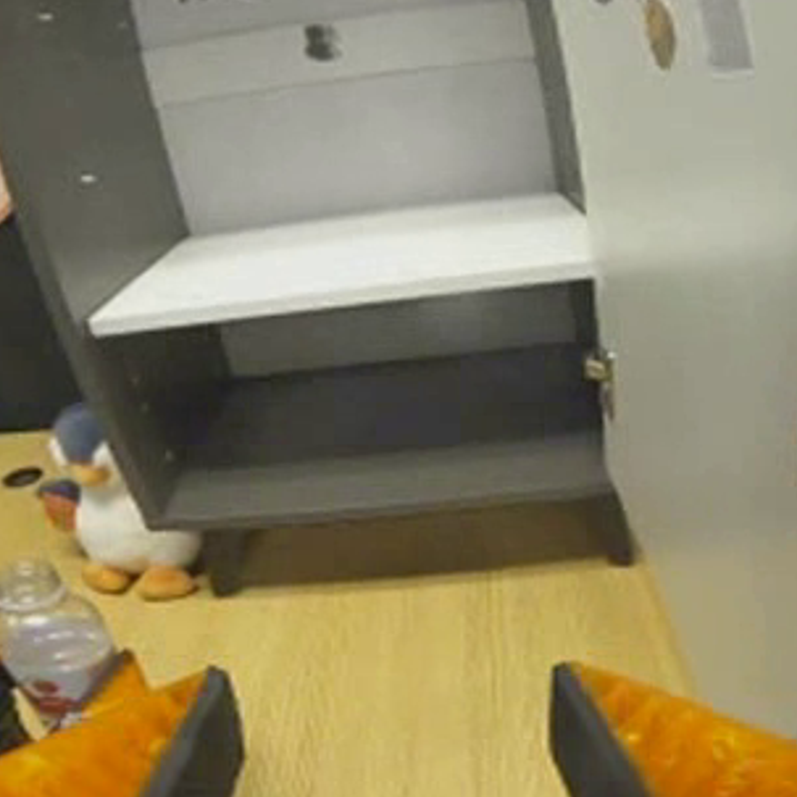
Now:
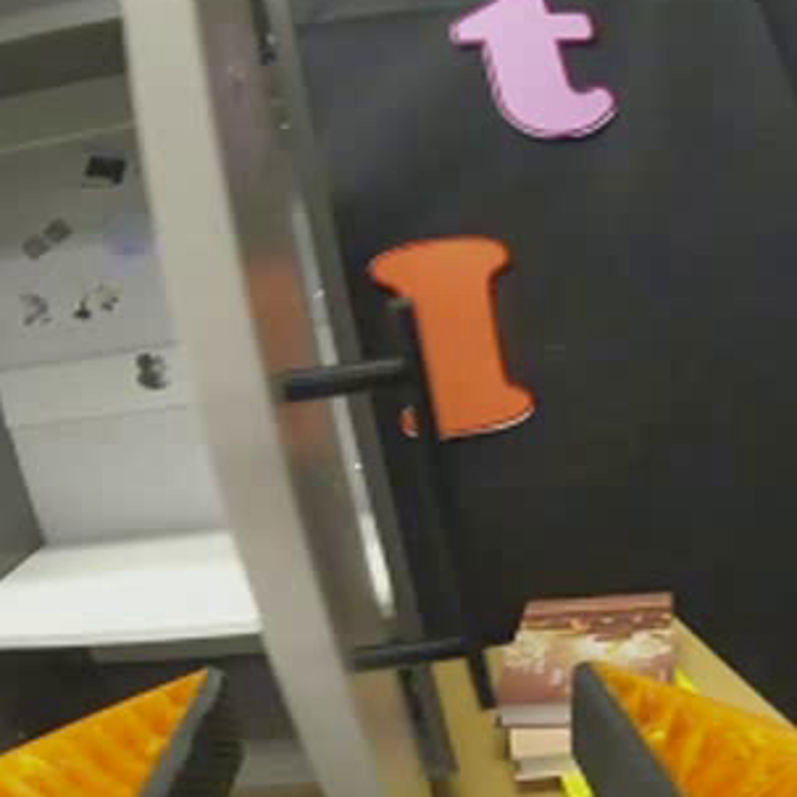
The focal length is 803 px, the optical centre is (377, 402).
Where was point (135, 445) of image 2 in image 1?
[296, 119]
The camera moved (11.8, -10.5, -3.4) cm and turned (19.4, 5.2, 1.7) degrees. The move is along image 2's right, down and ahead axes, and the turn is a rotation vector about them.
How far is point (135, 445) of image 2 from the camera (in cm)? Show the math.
In image 1: (296, 119)
Lens distortion: too large to triangulate
Depth by eye ≈ 91.0 cm
